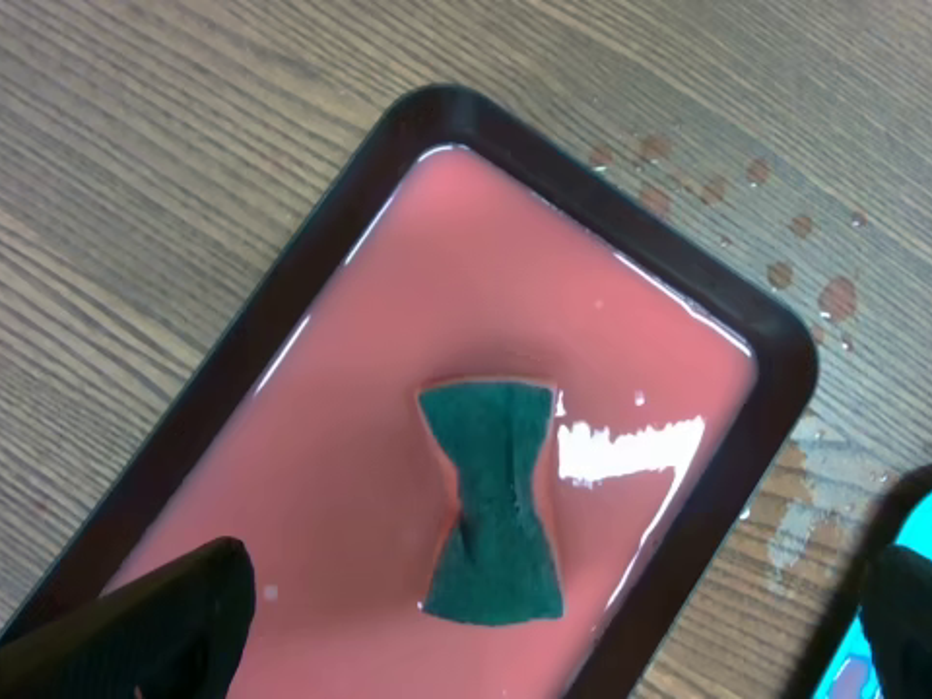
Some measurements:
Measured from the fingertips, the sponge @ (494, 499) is 5.3 inches away.
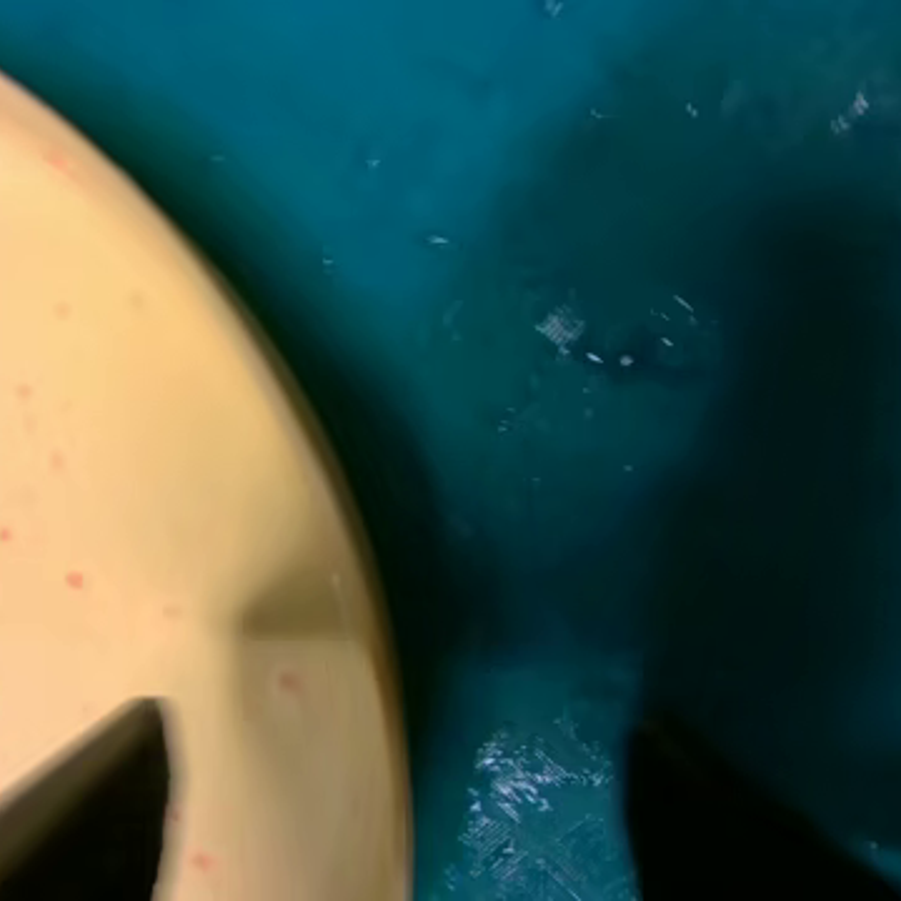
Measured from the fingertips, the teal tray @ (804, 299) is 2.6 inches away.
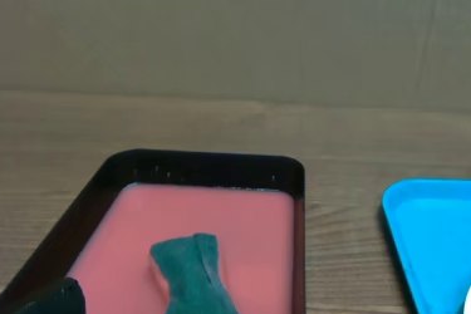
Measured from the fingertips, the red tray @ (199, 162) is 12.4 inches away.
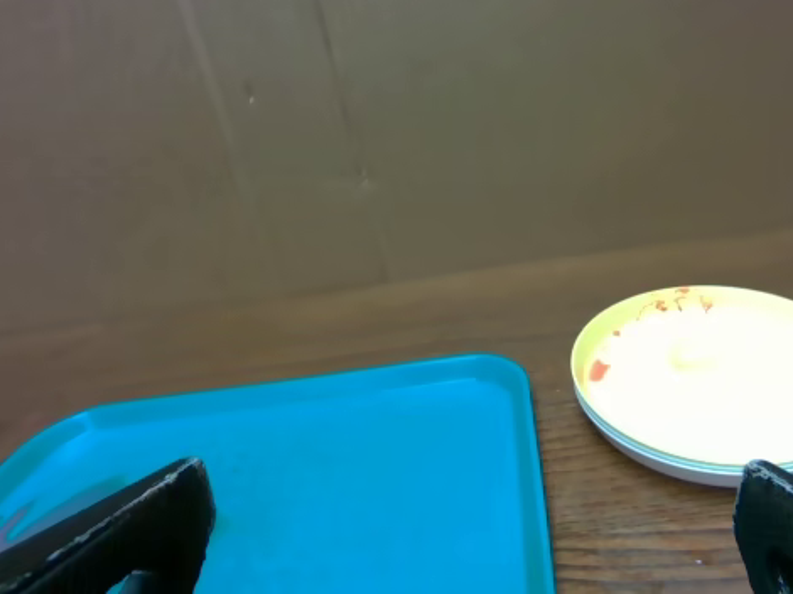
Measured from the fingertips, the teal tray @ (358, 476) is 11.4 inches away.
